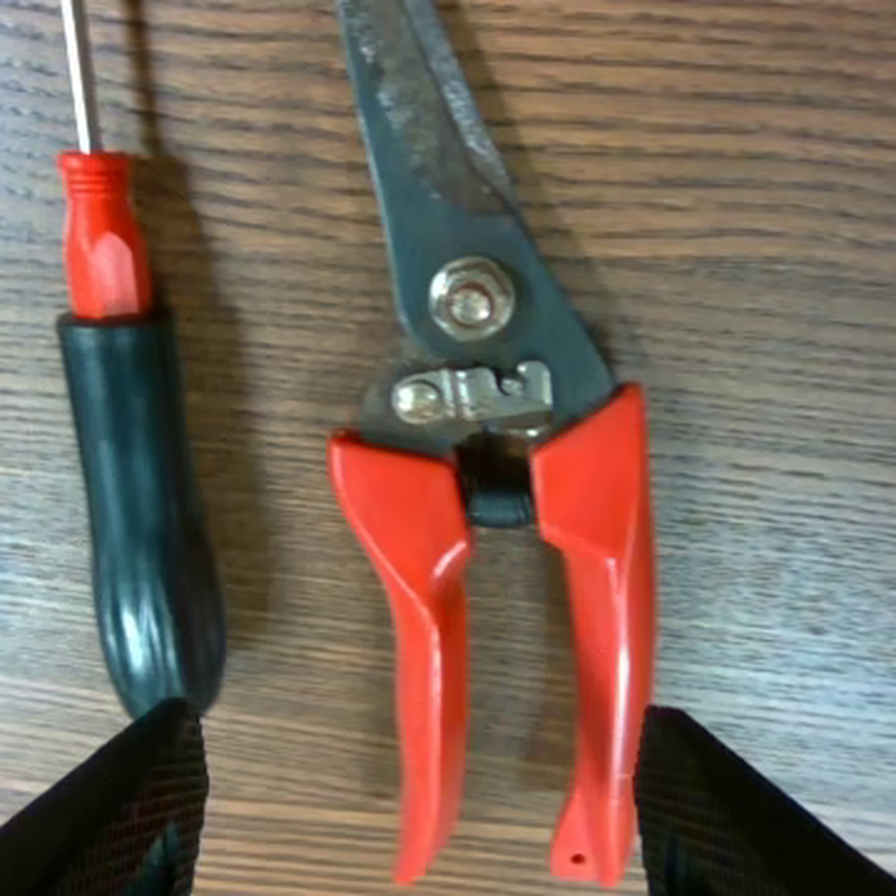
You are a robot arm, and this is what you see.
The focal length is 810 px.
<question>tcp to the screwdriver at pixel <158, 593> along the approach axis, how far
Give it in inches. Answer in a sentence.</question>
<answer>Projected onto the approach axis, the distance from the fingertips to the screwdriver at pixel <158, 593> comes to 1.5 in.</answer>
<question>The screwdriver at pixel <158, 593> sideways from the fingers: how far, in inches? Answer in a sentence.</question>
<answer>Seen from the wrist camera, the screwdriver at pixel <158, 593> is offset from the fingertips by 1.7 in to the left.</answer>
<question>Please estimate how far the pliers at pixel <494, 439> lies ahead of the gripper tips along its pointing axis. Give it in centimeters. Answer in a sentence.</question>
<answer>Looking down the gripper's axis, the fingertips are behind the pliers at pixel <494, 439> by 4.8 cm.</answer>
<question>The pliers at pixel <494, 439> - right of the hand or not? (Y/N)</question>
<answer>Y</answer>
